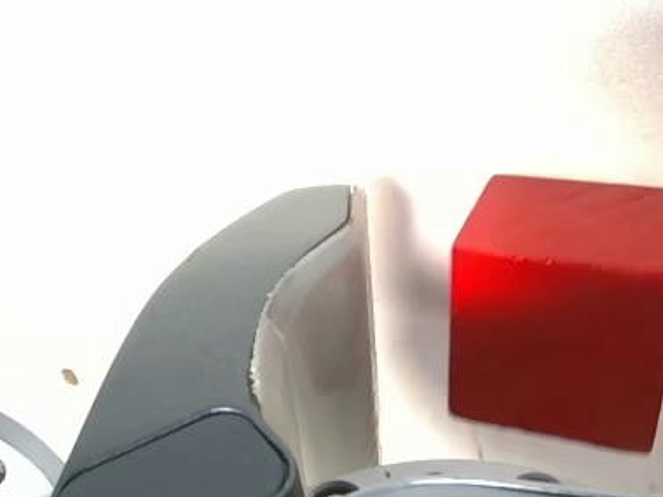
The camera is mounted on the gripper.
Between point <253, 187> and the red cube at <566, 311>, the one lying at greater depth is point <253, 187>.
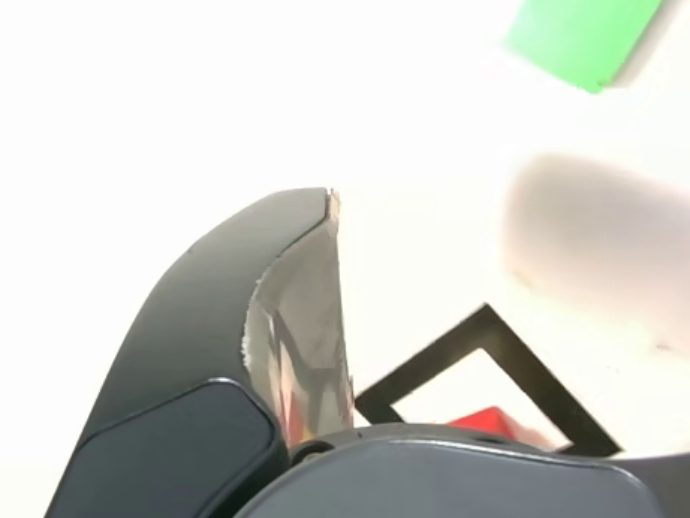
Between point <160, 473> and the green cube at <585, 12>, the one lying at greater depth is the green cube at <585, 12>.
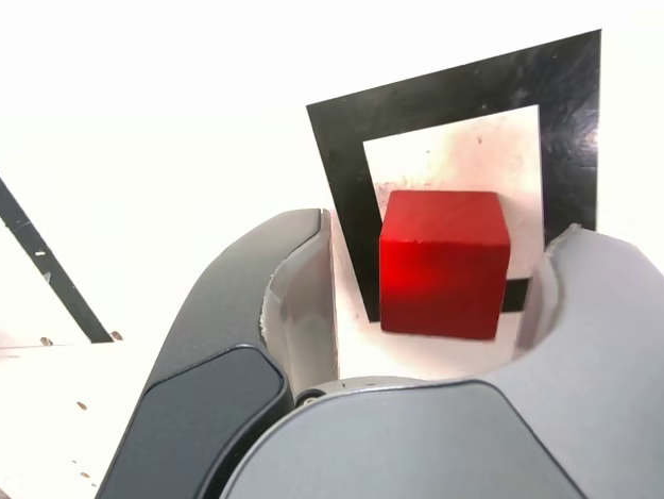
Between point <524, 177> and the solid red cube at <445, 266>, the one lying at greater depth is point <524, 177>.
